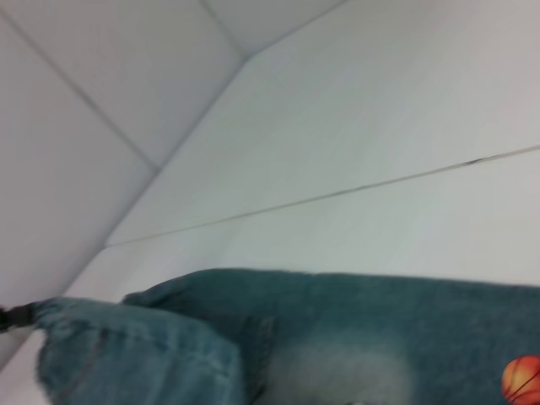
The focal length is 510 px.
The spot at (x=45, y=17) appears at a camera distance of 85.3 cm.
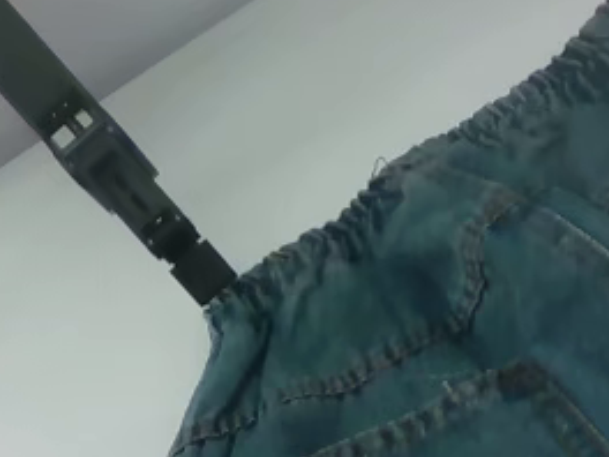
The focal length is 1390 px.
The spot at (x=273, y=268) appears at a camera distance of 55.7 cm.
